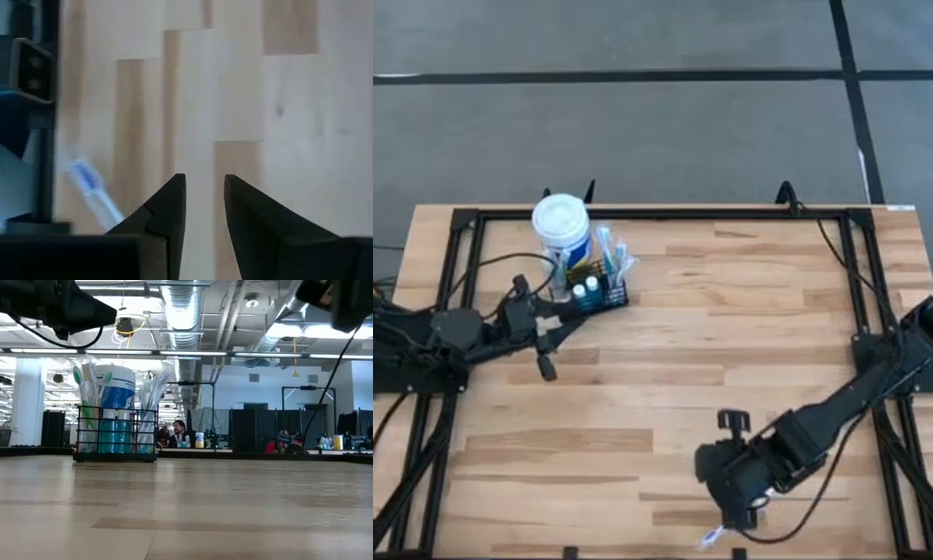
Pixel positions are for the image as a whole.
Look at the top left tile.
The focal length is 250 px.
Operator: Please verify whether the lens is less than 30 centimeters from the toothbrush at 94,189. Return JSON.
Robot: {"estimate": true}
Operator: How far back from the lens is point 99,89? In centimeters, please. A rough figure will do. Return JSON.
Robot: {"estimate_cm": 22}
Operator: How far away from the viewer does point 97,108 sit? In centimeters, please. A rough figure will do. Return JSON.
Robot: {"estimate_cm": 22}
